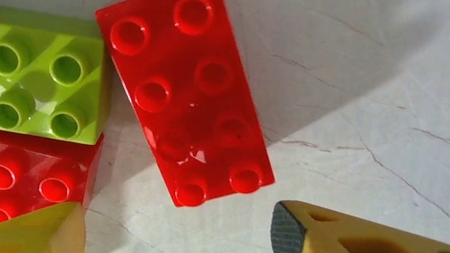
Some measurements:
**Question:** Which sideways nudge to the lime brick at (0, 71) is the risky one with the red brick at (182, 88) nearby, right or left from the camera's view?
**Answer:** right

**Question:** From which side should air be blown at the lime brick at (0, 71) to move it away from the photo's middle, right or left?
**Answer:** right

